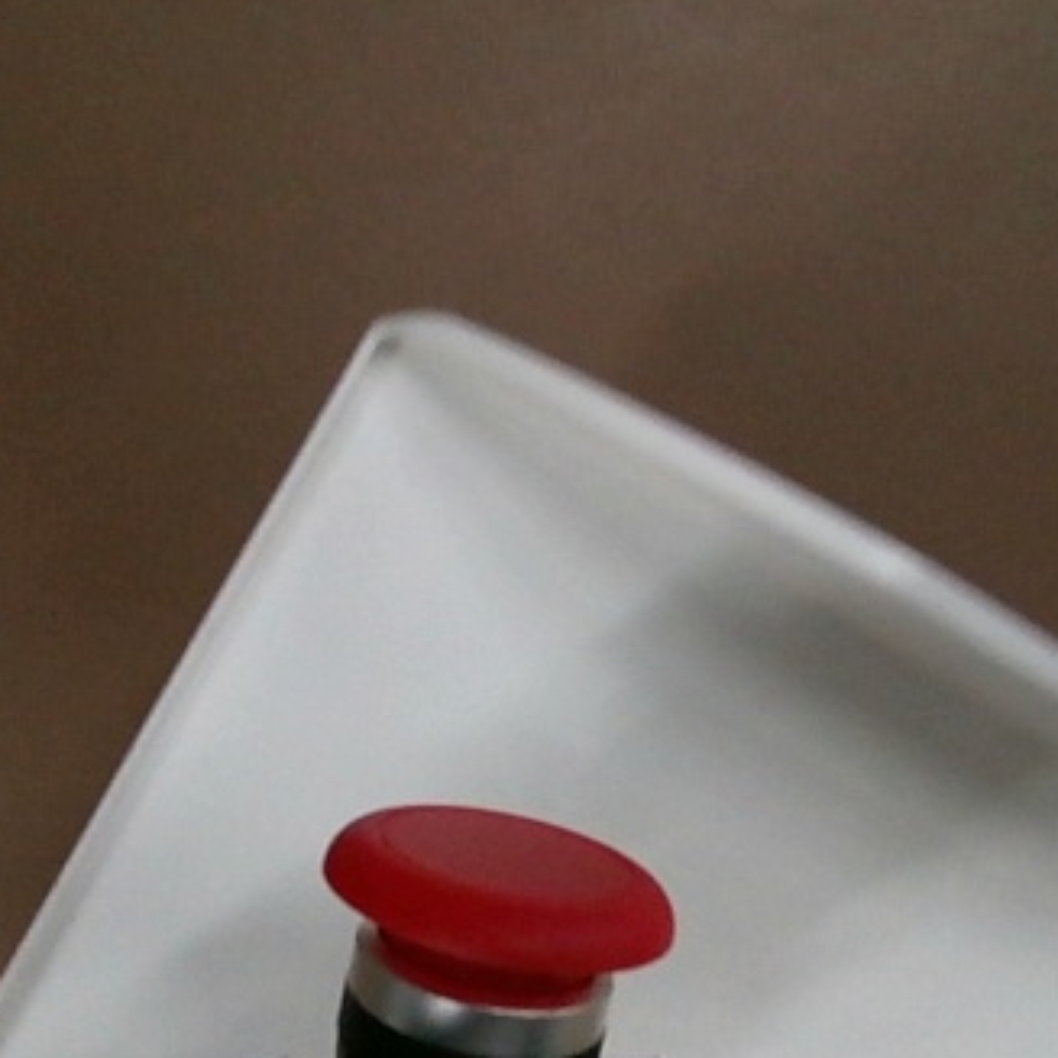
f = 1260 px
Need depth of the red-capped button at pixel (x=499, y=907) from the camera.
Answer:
About 0.12 metres.
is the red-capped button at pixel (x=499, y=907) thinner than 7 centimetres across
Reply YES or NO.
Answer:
YES.
